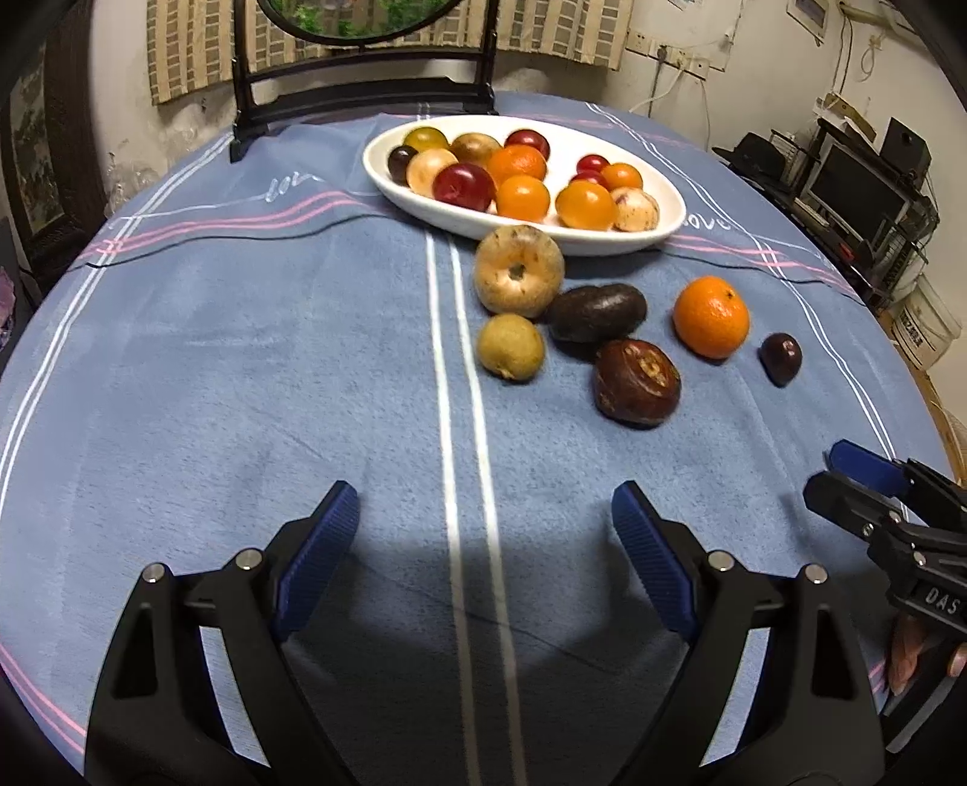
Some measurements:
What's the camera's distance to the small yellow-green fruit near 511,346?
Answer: Looks like 14.7 cm.
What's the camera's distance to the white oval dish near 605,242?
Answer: Looks like 18.5 cm.
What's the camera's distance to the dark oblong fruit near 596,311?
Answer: Looks like 15.0 cm.
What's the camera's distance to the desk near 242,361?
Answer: Looks like 14.9 cm.
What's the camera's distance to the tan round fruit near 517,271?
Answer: Looks like 16.9 cm.
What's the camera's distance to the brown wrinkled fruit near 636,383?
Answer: Looks like 13.9 cm.
